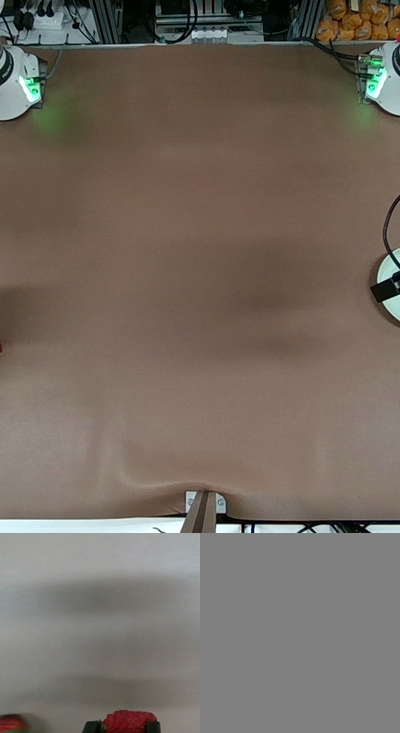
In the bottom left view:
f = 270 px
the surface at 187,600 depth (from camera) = 0.221 m
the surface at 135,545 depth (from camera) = 0.224 m
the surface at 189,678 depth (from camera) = 0.232 m
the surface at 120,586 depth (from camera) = 0.233 m
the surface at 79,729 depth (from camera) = 0.266 m
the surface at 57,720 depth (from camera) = 0.269 m
